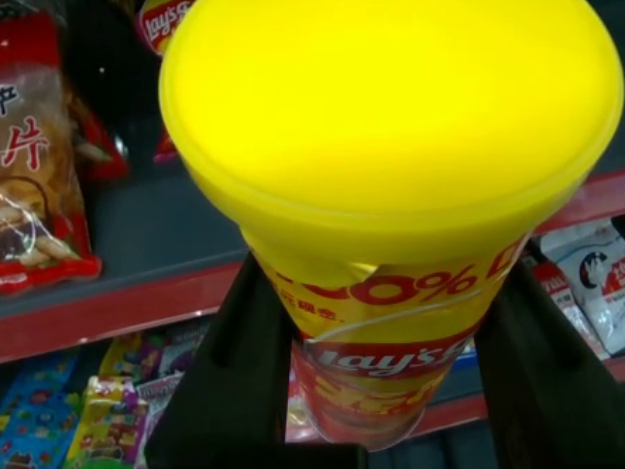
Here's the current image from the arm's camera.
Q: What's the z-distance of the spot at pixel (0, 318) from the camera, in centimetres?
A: 39.6
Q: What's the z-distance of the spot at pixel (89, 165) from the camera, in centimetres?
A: 50.4
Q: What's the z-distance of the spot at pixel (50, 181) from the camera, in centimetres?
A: 41.7
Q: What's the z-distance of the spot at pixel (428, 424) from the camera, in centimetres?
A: 67.0
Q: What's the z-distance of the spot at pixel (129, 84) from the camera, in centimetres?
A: 55.1
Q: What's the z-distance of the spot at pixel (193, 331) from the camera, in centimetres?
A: 83.0
